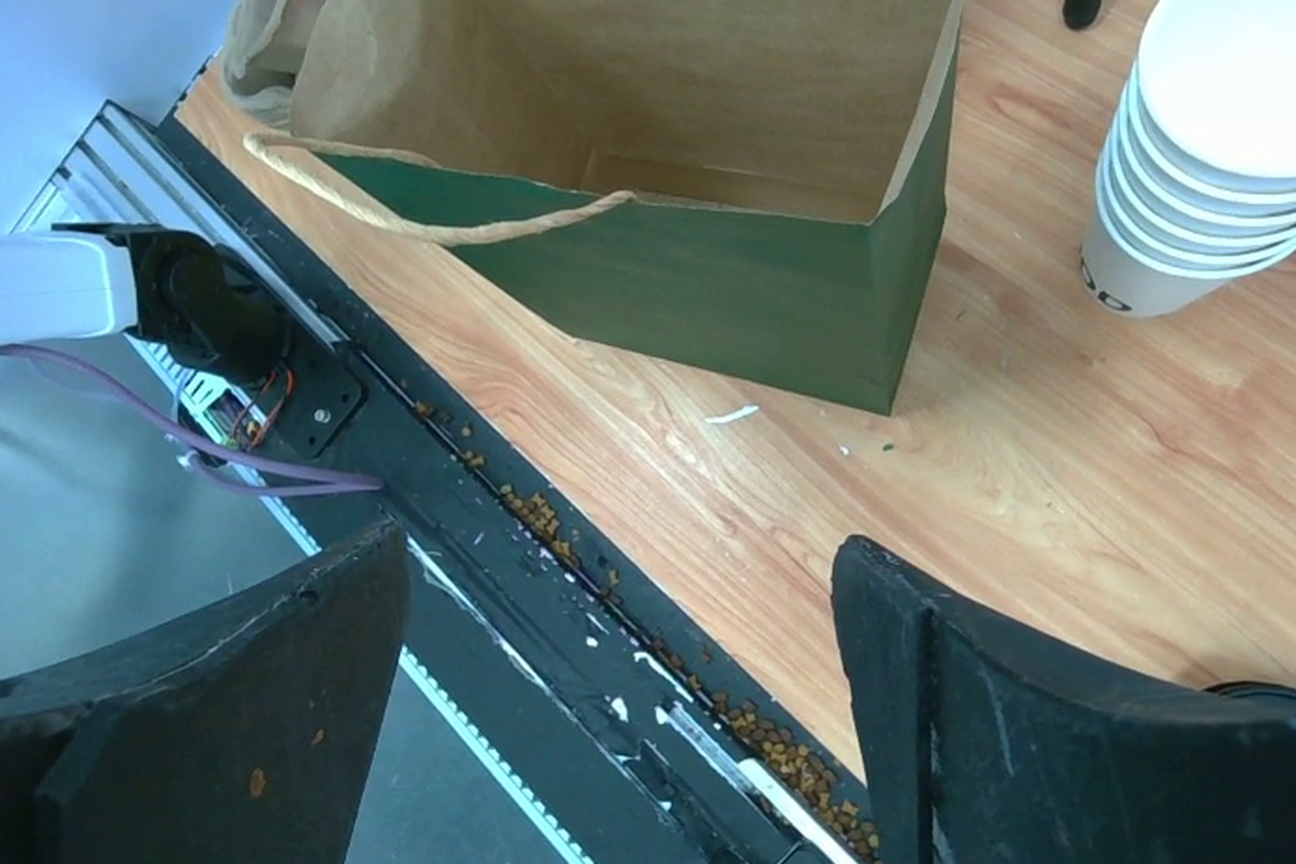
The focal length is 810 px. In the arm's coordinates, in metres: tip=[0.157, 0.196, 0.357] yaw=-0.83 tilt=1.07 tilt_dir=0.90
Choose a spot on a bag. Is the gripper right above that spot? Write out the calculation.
Bag: pixel (666, 159)
Where the gripper would land: (810, 567)
Offset right in the image: about -0.068 m
Offset up in the image: about 0.238 m
Image right, in the arm's axes = (cos(yaw), sin(yaw)) = (cos(-0.83), sin(-0.83)) = (0.675, -0.738)
Image up, in the arm's axes = (-sin(yaw), cos(yaw)) = (0.738, 0.675)
Move = offset right * image right + offset up * image up = -0.068 * (0.675, -0.738) + 0.238 * (0.738, 0.675) = (0.130, 0.211) m
Goal = tip + move = (0.157, 0.196) + (0.130, 0.211) = (0.287, 0.407) m
Length of the move = sqrt(0.130^2 + 0.211^2) = 0.248 m
Lined up (within 0.02 m)? 0.248 >= 0.02, so no
